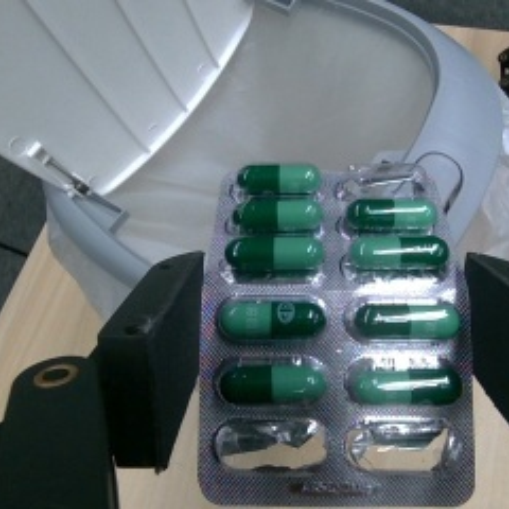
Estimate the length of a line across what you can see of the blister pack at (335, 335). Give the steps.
True size ≈ 4.9 cm
Edge pixels: (200, 335), (469, 335)
Size in pixels = 469 - 200 = 269 px
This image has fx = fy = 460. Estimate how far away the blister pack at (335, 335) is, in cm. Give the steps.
Depth = focal length · true size / size in pixels = 460 · 4.9 / 269 = 8.4 cm
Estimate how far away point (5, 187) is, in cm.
142.5
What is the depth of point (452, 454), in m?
0.08
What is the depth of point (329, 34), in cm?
25.6
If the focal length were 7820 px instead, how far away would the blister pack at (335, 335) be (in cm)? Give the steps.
Depth = focal length · true size / size in pixels = 7820 · 4.9 / 269 = 142.4 cm
